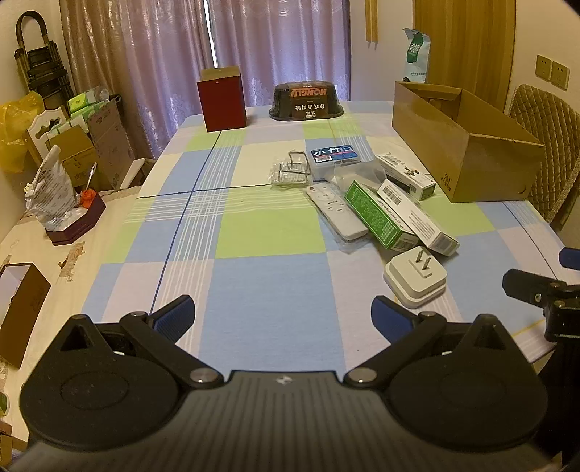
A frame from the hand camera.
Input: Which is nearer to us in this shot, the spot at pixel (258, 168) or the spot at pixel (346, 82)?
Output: The spot at pixel (258, 168)
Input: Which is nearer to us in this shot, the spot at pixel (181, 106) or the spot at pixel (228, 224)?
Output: The spot at pixel (228, 224)
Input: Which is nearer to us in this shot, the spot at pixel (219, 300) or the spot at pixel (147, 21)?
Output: The spot at pixel (219, 300)
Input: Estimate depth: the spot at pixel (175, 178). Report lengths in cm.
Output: 51.0 centimetres
